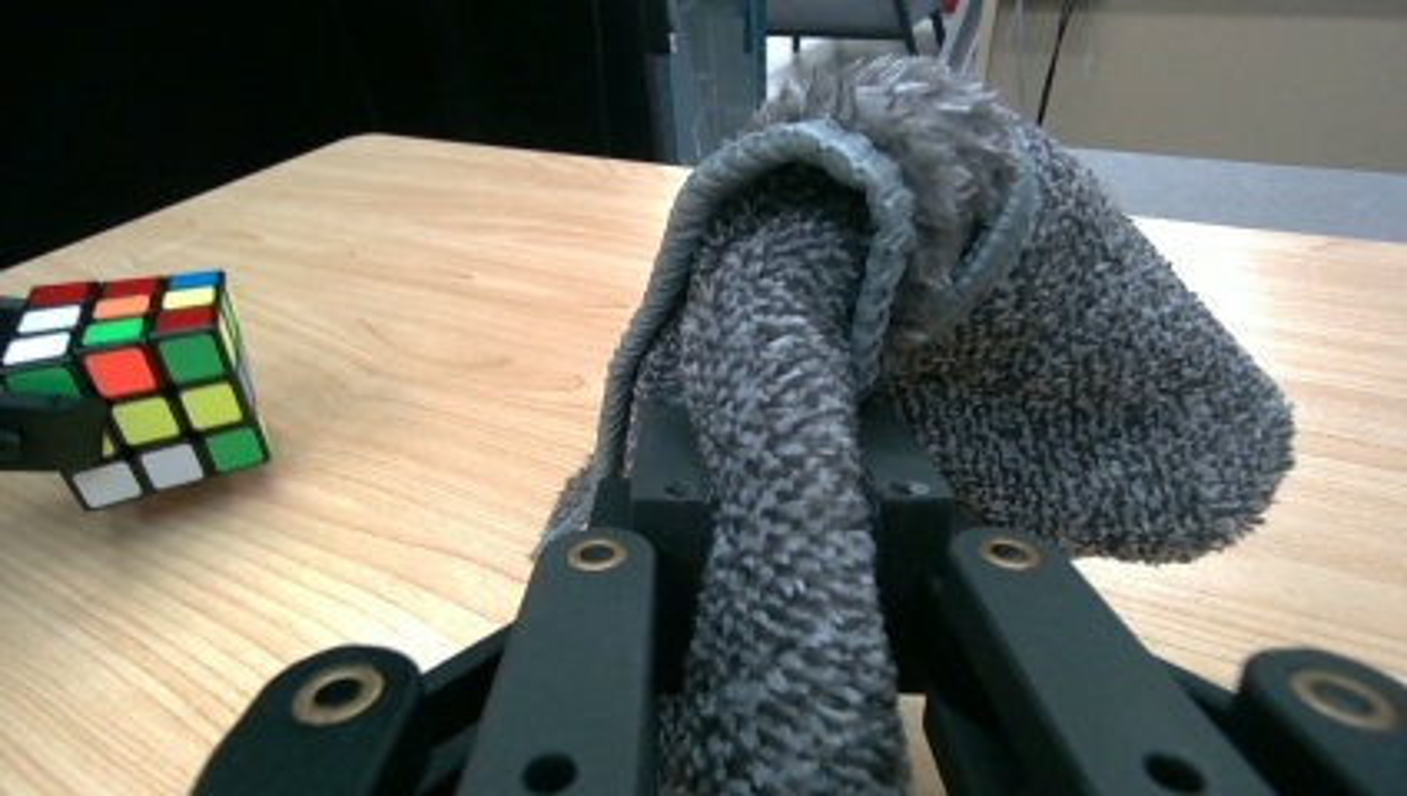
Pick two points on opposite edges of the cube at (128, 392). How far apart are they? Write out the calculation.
True size: about 7.3 cm
Edges: (102, 284), (152, 491)
Apparent size = sqrt((152 - 102)^2 + (491 - 284)^2) = 213 px
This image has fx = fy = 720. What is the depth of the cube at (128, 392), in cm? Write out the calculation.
Depth = focal length * true size / apparent size = 720 * 7.3 / 213 = 24.7 cm
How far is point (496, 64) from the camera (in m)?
1.424
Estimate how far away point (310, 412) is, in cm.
30.5
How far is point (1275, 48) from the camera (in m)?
1.169
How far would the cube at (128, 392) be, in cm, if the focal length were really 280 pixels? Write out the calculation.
Depth = focal length * true size / apparent size = 280 * 7.3 / 213 = 9.6 cm
